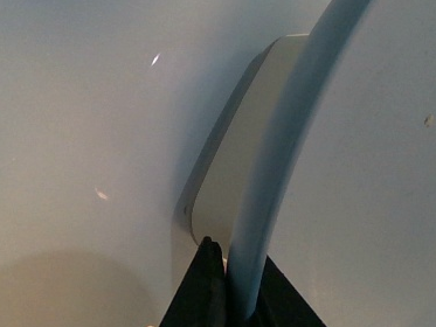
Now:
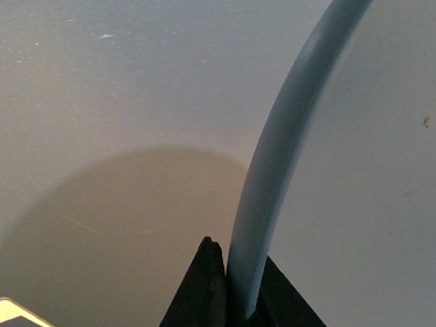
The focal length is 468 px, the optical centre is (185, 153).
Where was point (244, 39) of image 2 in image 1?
out of view
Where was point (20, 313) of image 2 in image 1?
out of view
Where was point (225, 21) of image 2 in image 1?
out of view
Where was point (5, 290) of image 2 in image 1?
out of view
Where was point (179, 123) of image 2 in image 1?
out of view
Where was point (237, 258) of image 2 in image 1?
on the gripper
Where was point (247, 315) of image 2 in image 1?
on the gripper
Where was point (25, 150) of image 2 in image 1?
out of view
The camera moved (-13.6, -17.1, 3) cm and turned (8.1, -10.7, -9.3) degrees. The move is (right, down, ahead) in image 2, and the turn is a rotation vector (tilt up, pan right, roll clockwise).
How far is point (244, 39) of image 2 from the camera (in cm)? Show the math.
Match in image 1: out of view, so can't triangulate
Depth ≈ 29.4 cm
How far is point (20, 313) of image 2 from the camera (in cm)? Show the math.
Match in image 1: out of view, so can't triangulate
Depth ≈ 24.5 cm
